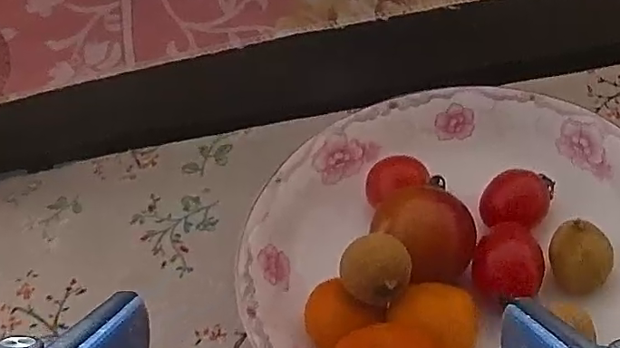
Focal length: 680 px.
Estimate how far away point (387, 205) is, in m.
0.265
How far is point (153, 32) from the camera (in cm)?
34.1
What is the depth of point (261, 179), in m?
0.346
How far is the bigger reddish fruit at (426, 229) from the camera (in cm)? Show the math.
Real size ~ 4.0 cm
Edges: (399, 193), (461, 275)
Size in pixels = sqrt((461 - 399)**2 + (275 - 193)**2) = 103 px
Depth = focal length * real size / size in pixels = 680 * 4.0 / 103 = 26.4 cm
